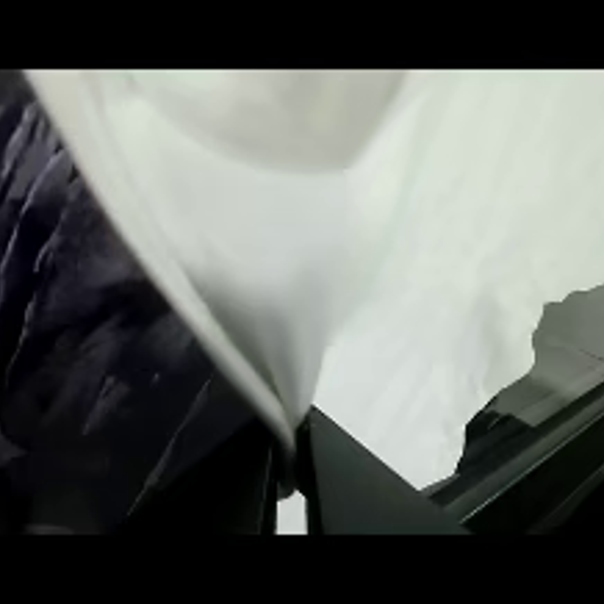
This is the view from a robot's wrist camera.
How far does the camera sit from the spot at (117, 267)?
16.8 cm or so.

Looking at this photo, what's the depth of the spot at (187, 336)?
19.8 cm.

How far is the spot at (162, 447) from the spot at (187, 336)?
Roughly 4.2 cm.

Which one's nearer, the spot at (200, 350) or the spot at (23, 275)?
The spot at (23, 275), it seems.

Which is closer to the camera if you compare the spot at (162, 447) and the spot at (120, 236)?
The spot at (120, 236) is closest.

